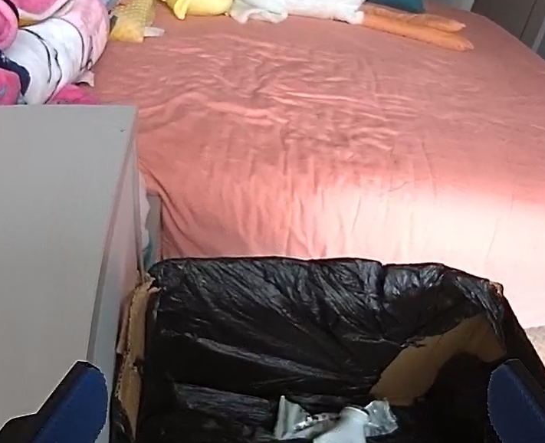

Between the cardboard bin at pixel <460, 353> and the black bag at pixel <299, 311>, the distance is 0.185 m.
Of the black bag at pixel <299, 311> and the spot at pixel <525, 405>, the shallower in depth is the spot at pixel <525, 405>.
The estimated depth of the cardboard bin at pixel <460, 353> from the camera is 0.447 m.
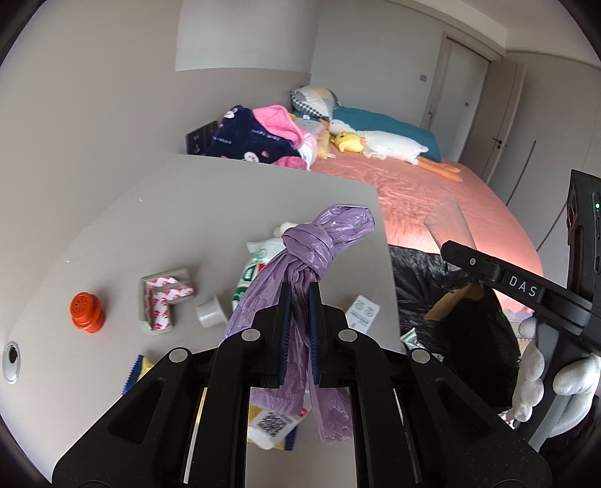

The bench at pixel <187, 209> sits 0.336 m from the camera.
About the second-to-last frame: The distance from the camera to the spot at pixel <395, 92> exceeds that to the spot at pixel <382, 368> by 0.662 m.
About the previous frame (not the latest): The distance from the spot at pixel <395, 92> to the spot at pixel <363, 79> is 0.089 m.
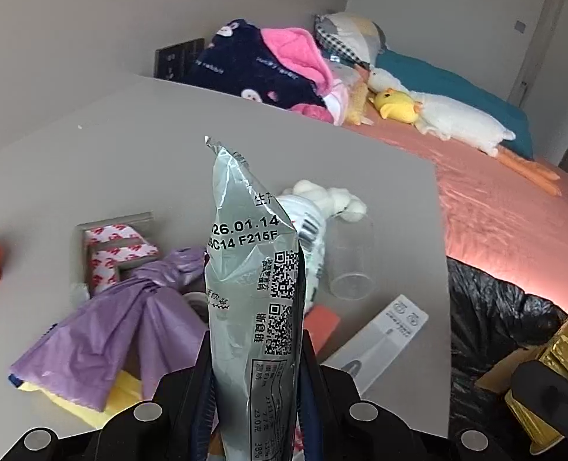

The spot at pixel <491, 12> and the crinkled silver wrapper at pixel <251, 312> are 3.230 m apart.
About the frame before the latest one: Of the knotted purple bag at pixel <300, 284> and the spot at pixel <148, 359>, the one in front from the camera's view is the knotted purple bag at pixel <300, 284>.
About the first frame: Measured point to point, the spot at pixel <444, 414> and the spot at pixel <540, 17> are 2.572 m apart.
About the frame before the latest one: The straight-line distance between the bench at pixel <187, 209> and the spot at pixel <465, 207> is 1.441 m.
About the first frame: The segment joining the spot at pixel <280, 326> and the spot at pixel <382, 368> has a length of 0.142 m.
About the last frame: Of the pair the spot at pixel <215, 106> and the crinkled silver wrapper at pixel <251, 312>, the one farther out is the spot at pixel <215, 106>.
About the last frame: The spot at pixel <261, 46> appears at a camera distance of 0.628 m.
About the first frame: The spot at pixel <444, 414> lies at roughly 0.461 m from the camera.
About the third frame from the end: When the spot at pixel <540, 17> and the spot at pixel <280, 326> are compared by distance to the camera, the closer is the spot at pixel <280, 326>.
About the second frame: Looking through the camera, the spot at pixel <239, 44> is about 0.575 m away.
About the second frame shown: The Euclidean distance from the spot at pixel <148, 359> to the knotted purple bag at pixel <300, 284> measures 0.174 m.
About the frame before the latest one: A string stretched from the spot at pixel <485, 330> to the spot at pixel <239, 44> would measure 1.112 m.
